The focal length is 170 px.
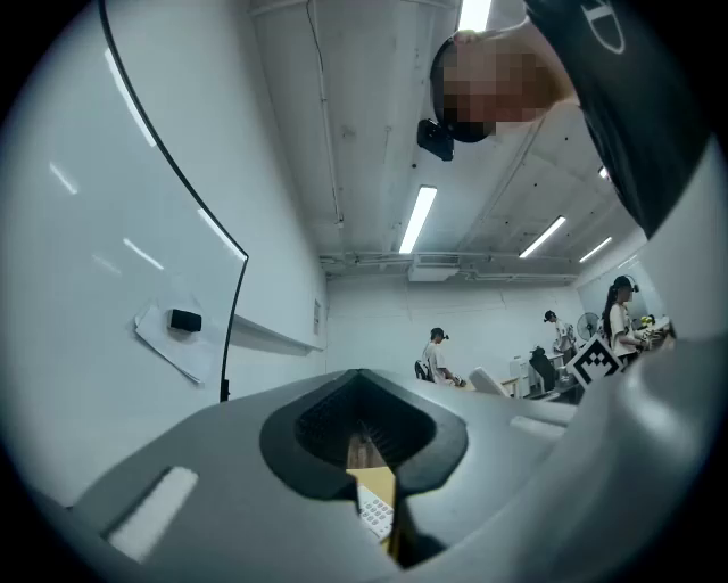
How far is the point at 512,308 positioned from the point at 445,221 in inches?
117.45

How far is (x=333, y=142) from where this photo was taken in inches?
64.14

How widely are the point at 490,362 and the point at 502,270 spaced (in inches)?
88.00

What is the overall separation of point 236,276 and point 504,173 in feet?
11.561

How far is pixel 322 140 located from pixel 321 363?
332.7 cm

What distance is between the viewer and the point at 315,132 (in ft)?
4.537

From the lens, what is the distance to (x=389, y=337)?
3.333 meters

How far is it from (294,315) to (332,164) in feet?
5.437

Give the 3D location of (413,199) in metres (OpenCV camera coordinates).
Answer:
(0.781, -1.375, 2.426)

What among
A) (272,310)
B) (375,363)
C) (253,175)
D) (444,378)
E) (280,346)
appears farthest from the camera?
(375,363)

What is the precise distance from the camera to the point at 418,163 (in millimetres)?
1939

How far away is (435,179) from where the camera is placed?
214.1cm

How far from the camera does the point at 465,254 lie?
3020mm

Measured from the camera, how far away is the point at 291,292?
175.9 cm

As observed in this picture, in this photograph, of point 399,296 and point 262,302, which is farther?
point 399,296

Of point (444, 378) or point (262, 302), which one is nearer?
point (262, 302)

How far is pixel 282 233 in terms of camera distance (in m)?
1.554

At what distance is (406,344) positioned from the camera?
3280 mm

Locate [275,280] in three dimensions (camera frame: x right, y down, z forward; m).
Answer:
(-0.751, -0.069, 1.388)

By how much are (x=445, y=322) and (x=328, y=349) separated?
2.507 metres

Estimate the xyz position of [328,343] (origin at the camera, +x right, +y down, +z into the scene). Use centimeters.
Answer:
(-68.8, 108.5, 327.4)

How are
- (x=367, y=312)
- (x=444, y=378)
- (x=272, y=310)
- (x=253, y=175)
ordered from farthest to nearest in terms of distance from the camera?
(x=367, y=312) > (x=444, y=378) > (x=272, y=310) > (x=253, y=175)

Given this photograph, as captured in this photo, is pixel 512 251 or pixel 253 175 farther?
pixel 512 251
